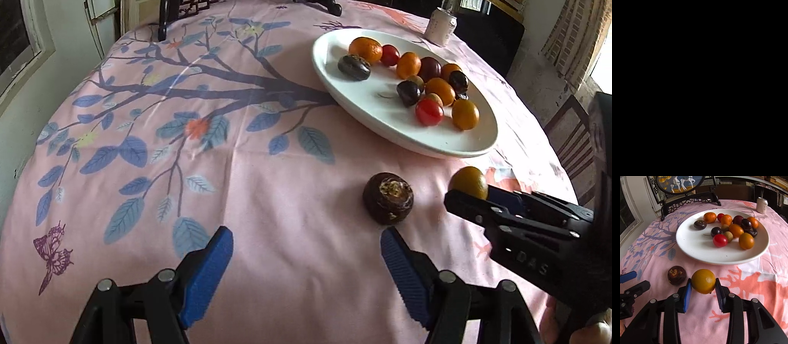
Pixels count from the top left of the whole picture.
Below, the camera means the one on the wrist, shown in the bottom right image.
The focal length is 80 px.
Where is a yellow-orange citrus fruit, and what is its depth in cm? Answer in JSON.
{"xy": [703, 281], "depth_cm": 10.2}
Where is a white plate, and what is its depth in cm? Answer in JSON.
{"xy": [692, 248], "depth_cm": 18.9}
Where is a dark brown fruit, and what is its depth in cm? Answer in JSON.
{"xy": [677, 275], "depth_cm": 14.5}
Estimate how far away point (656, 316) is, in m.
0.047
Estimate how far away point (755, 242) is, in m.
0.170
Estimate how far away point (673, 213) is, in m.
0.434
